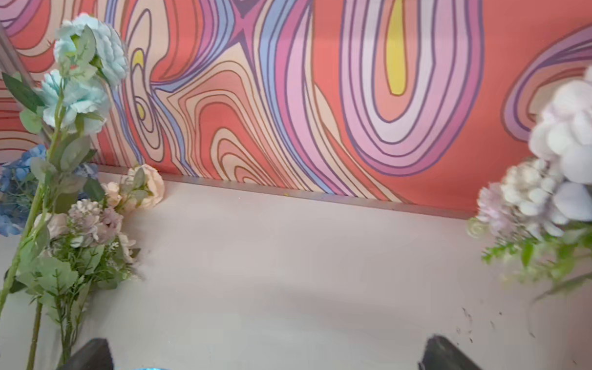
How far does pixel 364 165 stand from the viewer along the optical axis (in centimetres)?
57.8

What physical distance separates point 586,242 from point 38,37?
0.820m

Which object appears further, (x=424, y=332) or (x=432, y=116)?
(x=432, y=116)

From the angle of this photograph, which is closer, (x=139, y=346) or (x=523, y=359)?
(x=523, y=359)

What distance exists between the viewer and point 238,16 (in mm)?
479

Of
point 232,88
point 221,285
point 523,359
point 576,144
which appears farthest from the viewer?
point 232,88

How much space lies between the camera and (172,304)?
1.528 feet

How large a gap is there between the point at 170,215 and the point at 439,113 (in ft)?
1.575

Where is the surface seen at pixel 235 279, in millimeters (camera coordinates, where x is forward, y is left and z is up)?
(488, 93, -131)

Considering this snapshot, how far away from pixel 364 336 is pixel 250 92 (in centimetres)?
38.3

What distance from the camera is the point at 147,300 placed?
0.473 metres

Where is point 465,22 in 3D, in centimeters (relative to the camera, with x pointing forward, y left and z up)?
(41.7, -20.7, 18.9)

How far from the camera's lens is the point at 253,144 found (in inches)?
24.13

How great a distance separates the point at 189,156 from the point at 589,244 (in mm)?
620

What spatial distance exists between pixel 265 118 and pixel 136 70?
0.858 ft

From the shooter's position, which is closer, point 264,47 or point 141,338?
point 141,338

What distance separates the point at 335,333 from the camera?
42.5 cm

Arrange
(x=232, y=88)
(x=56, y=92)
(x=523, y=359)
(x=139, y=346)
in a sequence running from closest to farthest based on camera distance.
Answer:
(x=56, y=92)
(x=523, y=359)
(x=139, y=346)
(x=232, y=88)

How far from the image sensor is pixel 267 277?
48.9 centimetres

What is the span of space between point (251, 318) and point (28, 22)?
25.66 inches

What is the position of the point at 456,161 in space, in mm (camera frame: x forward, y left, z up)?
(530, -244, 35)

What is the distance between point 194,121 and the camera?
61.7 cm

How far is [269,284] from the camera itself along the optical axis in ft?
1.572
